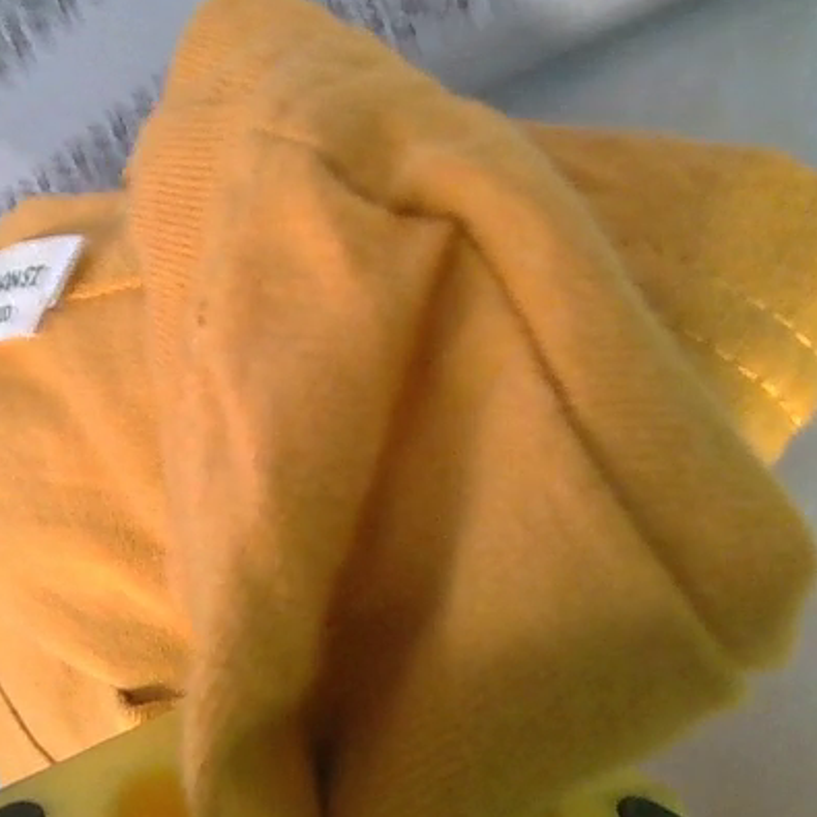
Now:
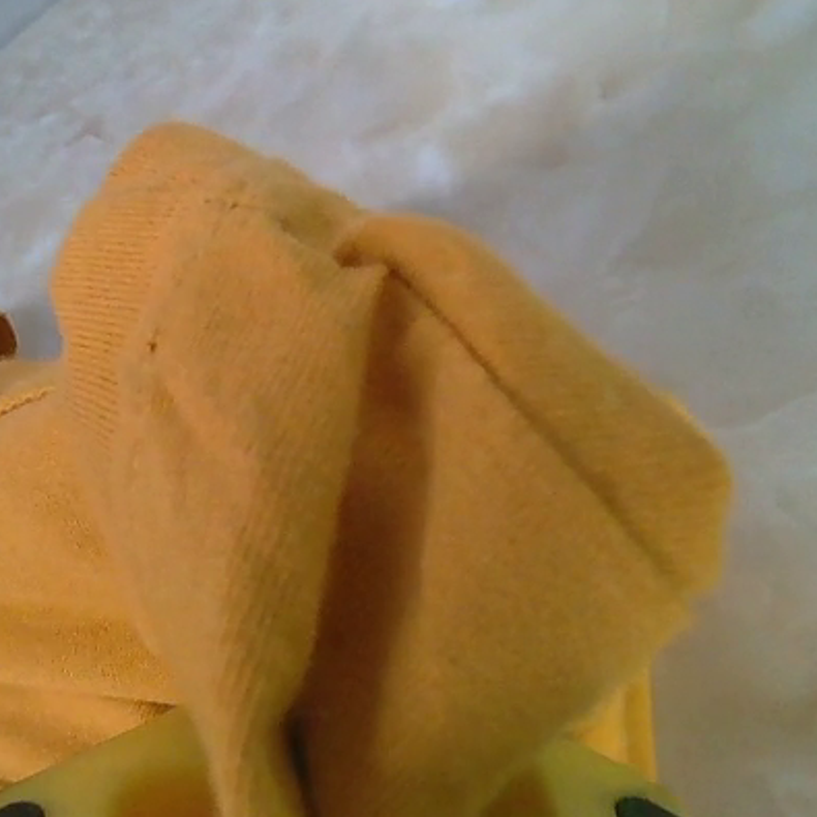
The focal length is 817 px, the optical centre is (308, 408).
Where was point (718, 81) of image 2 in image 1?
out of view
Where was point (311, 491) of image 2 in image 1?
moved
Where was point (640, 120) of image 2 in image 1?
out of view
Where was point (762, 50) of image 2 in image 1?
out of view
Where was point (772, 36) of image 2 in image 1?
out of view
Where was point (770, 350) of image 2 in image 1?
out of view
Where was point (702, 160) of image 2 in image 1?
out of view
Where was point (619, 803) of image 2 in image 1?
on the gripper
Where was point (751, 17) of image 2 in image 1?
out of view
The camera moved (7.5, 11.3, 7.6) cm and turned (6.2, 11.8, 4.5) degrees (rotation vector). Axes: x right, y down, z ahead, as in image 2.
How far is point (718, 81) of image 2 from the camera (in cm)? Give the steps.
Same point in image 1: out of view, so can't triangulate
Estimated depth: about 16.1 cm
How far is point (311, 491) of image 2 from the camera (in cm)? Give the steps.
Same point in image 1: it moved, so can't triangulate
Estimated depth: about 7.6 cm
